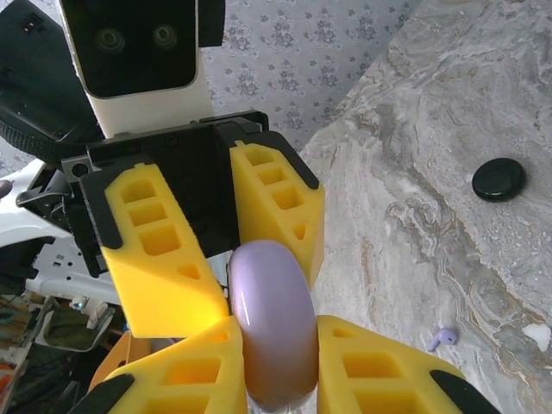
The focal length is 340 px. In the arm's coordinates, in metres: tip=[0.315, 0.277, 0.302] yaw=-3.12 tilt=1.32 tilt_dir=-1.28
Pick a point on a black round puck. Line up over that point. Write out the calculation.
Black round puck: pixel (498, 180)
Spot straight below the gripper: (280, 334)
Error right in the picture ≈ 0.055 m
Error up in the picture ≈ 0.215 m
Picture right, in the arm's axes = (cos(yaw), sin(yaw)) = (cos(-3.12), sin(-3.12)) = (-1.000, -0.022)
Picture up, in the arm's axes = (-sin(yaw), cos(yaw)) = (0.022, -1.000)
Move = error right · picture right + error up · picture up = 0.055 · (-1.000, -0.022) + 0.215 · (0.022, -1.000) = (-0.050, -0.216) m
New position = tip + move = (0.315, 0.277) + (-0.050, -0.216) = (0.265, 0.061) m
Distance to move = √((-0.050)² + (-0.216)²) = 0.222 m
Lined up to begin with (within 0.02 m)? 0.222 ≥ 0.02, so no
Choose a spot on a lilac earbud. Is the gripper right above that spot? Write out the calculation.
Lilac earbud: pixel (447, 336)
Spot straight below the gripper: (280, 334)
Error right in the picture ≈ -0.057 m (as if seen from straight overhead; perspective puts the point's pixel right of the landing spot)
Error up in the picture ≈ 0.093 m
Picture right, in the arm's axes = (cos(yaw), sin(yaw)) = (cos(-3.12), sin(-3.12)) = (-1.000, -0.022)
Picture up, in the arm's axes = (-sin(yaw), cos(yaw)) = (0.022, -1.000)
Move = error right · picture right + error up · picture up = -0.057 · (-1.000, -0.022) + 0.093 · (0.022, -1.000) = (0.059, -0.092) m
New position = tip + move = (0.315, 0.277) + (0.059, -0.092) = (0.374, 0.185) m
Distance to move = √(0.059² + (-0.092)²) = 0.109 m
Lined up (within 0.02 m)? 0.109 ≥ 0.02, so no
